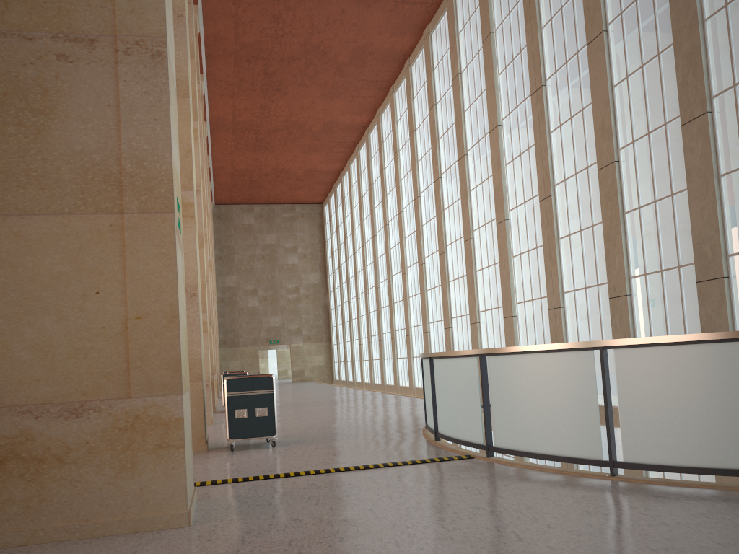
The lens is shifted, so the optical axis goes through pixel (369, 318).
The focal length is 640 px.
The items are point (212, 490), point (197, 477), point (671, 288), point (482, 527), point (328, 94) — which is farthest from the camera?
point (328, 94)

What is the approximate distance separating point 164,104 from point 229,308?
54.0 m

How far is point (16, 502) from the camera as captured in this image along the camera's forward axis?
6706 mm

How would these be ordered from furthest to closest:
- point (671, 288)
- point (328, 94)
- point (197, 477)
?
point (328, 94) → point (671, 288) → point (197, 477)

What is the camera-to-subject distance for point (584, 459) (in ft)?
27.9

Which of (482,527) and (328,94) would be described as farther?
(328,94)

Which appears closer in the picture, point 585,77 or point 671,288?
point 671,288

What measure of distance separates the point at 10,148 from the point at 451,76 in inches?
943

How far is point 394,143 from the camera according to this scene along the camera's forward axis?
1449 inches

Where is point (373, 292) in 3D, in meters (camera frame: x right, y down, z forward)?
(0.28, -1.83, 44.27)

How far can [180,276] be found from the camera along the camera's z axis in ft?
25.6

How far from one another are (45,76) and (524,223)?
683 inches

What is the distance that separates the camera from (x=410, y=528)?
6386 mm

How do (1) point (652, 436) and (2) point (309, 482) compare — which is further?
(2) point (309, 482)

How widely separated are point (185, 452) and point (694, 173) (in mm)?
12208

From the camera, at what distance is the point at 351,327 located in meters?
51.8

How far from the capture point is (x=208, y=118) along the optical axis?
39.5 m

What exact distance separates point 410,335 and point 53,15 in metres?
29.3

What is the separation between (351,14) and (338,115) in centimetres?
1190

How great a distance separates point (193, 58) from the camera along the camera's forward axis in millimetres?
20647

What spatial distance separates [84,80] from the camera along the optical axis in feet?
23.7

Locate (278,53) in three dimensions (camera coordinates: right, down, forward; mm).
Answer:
(-4553, -13334, 32106)

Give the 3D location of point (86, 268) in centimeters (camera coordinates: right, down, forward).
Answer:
(-313, -56, 707)
